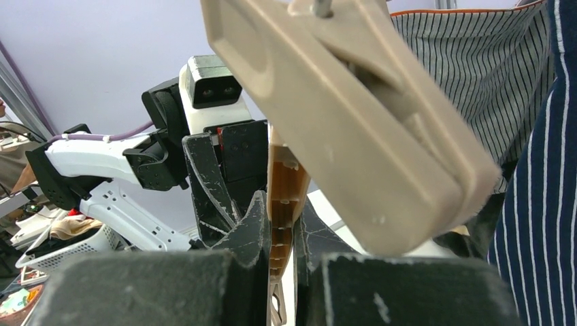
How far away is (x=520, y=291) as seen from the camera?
8.04 inches

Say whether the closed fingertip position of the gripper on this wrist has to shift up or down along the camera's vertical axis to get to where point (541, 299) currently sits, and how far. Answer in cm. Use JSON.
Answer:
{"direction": "down", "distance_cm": 7.6}

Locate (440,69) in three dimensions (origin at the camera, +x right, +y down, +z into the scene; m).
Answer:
(0.150, -0.092, 0.285)

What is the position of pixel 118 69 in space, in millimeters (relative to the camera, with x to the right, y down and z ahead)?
(-385, -216, 665)

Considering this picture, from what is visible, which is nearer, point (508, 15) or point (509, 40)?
point (508, 15)

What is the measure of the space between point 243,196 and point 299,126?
20.7 cm

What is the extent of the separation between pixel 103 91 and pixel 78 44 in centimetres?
10.4

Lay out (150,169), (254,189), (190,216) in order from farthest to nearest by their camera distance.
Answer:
(190,216) → (150,169) → (254,189)

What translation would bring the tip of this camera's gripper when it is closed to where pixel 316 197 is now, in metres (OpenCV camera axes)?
(0.082, 0.075, 0.650)

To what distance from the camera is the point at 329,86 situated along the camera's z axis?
0.065 m

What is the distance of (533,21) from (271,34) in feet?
1.124

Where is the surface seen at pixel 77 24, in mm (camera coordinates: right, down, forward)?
(-444, -297, 616)

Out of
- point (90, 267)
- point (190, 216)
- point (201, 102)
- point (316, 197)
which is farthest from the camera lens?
point (190, 216)

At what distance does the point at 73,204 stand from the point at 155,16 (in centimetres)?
42.5

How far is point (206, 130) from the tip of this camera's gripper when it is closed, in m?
0.132

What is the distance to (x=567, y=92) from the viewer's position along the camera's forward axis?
0.126 meters

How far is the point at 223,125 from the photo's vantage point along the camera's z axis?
256mm

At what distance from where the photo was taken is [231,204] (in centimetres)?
23.1

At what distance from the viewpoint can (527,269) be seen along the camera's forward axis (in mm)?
192

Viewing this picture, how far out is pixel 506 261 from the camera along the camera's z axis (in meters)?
0.198

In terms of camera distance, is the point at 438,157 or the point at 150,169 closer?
the point at 438,157

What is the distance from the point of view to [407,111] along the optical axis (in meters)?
0.066

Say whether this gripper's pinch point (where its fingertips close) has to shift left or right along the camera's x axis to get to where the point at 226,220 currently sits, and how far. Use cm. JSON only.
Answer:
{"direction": "left", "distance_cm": 4.8}

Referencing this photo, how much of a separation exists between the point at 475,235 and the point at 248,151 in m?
0.396

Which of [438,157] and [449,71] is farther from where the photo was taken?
[449,71]

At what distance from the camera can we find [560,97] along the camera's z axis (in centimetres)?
12.8
